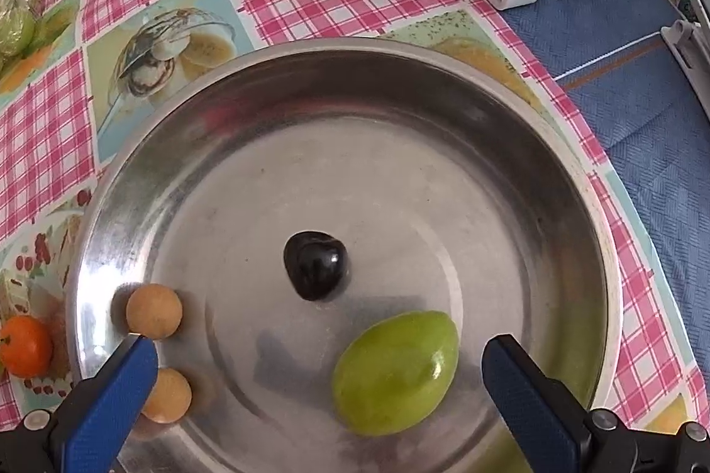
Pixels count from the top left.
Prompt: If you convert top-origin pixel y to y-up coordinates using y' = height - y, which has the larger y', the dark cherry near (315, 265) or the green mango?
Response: the dark cherry

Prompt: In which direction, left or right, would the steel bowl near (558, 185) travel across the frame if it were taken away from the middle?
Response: right

